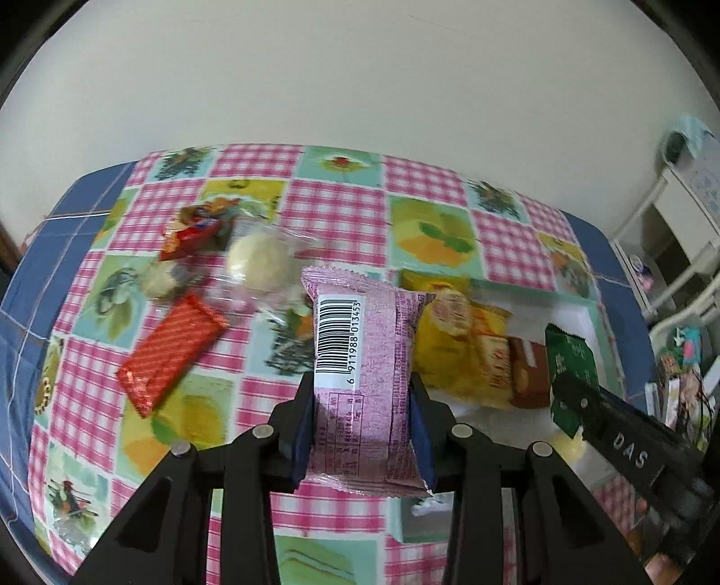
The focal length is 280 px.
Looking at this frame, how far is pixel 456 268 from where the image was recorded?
296 millimetres

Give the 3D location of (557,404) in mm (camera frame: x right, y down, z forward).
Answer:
(132, 63, 141)

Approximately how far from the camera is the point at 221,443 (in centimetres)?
18.2

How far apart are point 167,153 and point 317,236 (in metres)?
0.325

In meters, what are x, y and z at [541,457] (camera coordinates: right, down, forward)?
(0.052, 0.042, 0.057)

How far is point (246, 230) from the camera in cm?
23.0

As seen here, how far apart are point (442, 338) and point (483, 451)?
0.124m

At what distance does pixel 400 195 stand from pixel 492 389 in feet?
0.852

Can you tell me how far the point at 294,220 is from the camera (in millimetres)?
296

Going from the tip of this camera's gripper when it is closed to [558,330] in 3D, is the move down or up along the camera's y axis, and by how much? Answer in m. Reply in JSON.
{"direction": "up", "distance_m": 0.019}

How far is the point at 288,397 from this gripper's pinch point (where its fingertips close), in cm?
10.5

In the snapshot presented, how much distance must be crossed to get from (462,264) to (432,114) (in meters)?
0.231

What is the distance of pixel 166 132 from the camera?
0.309 meters

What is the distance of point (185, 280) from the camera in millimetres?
226

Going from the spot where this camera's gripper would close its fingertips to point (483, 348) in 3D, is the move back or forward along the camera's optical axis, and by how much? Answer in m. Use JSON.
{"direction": "forward", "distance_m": 0.078}

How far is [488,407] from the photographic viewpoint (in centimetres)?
22.3

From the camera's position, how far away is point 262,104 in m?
0.300

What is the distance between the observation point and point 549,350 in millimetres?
162

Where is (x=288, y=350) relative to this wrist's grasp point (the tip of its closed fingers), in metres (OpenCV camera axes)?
(-0.060, 0.001, 0.100)

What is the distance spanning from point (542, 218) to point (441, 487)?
485 mm

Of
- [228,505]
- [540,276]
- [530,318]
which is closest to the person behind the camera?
[228,505]

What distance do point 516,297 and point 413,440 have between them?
251mm

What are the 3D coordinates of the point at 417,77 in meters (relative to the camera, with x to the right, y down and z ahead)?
(0.080, -0.316, 0.272)

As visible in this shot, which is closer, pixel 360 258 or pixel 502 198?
pixel 360 258

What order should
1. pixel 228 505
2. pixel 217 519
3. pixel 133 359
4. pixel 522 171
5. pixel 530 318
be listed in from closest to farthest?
pixel 228 505
pixel 217 519
pixel 133 359
pixel 530 318
pixel 522 171

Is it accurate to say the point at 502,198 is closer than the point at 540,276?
No

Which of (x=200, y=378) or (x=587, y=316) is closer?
(x=200, y=378)
